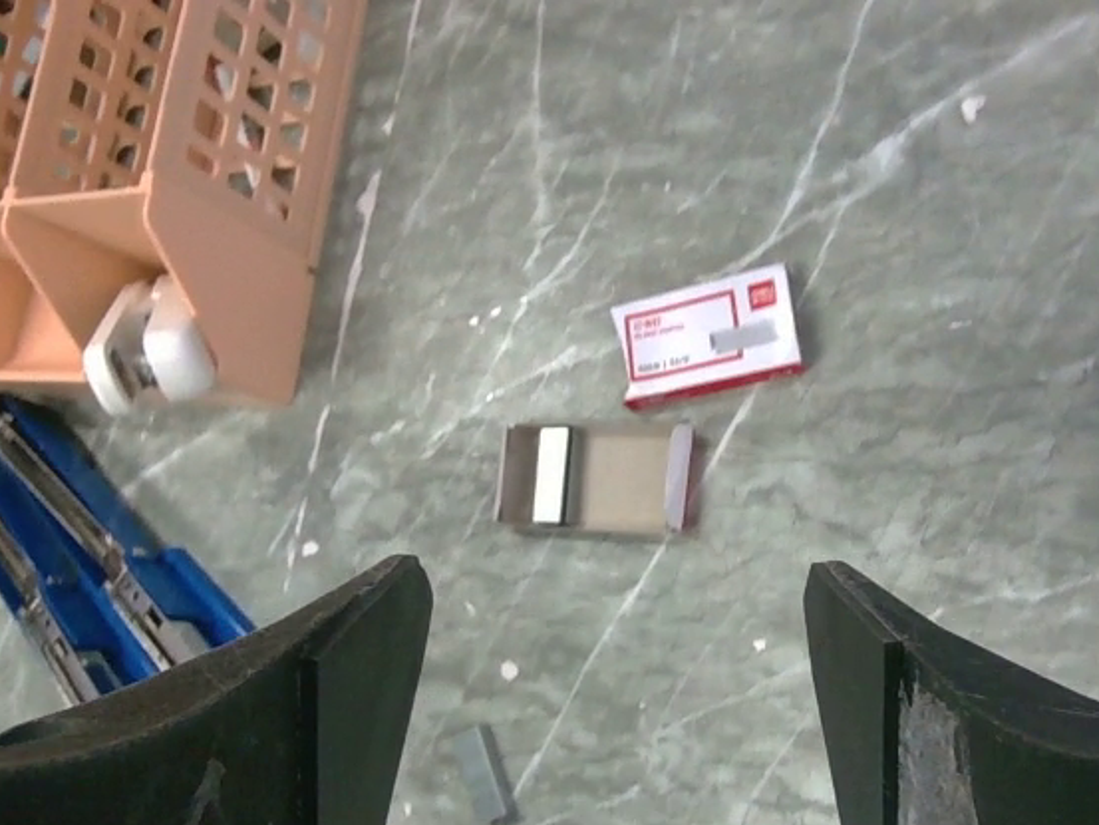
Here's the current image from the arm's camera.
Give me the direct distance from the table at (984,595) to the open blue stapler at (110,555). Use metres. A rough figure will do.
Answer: Approximately 0.36 metres.
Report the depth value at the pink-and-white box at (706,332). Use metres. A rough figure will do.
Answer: I'd estimate 0.31 metres.
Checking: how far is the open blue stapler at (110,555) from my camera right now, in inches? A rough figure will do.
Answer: Around 15 inches.
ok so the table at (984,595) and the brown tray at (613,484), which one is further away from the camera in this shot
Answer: The brown tray is further.
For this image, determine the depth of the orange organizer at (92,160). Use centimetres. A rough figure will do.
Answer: The orange organizer at (92,160) sits about 38 centimetres away.
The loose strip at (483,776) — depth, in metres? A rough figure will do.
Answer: That's 0.32 metres.
